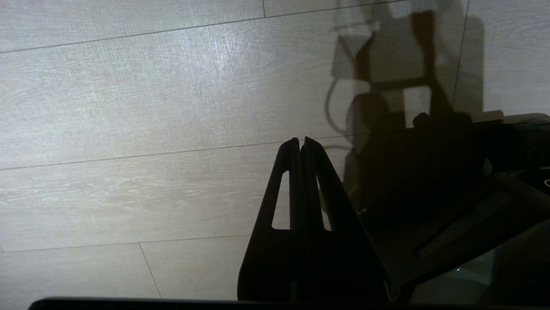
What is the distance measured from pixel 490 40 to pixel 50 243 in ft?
2.963

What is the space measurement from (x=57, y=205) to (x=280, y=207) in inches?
17.70

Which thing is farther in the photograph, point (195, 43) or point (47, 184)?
point (47, 184)

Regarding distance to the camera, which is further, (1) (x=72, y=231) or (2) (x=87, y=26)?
(1) (x=72, y=231)

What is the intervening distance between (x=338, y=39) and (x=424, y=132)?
212mm

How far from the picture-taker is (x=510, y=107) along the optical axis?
0.447 m

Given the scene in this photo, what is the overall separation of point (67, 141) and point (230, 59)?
0.336m

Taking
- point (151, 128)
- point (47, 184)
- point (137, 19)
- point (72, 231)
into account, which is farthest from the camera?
point (72, 231)

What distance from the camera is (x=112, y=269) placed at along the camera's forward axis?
2.066 ft

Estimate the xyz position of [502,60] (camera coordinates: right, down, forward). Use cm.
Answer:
(34.1, -14.5, 41.8)

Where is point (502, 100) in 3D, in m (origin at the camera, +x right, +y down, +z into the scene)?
(0.360, -0.089, 0.443)

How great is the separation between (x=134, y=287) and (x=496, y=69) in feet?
2.724

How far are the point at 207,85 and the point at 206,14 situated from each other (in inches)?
3.97

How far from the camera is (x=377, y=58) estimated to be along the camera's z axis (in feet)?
1.389

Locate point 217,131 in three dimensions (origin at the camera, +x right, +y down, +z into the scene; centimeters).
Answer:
(-9.9, -4.4, 47.9)

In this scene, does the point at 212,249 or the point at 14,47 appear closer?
the point at 14,47

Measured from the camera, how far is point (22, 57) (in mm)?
442

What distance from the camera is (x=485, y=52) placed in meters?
0.414

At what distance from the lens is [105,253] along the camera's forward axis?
0.609m

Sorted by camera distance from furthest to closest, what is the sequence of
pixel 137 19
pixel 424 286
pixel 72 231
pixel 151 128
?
pixel 72 231 > pixel 151 128 > pixel 137 19 > pixel 424 286

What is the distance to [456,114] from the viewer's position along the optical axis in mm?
454

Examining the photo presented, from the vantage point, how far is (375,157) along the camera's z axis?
1.602 ft

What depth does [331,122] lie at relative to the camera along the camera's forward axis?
1.533 feet
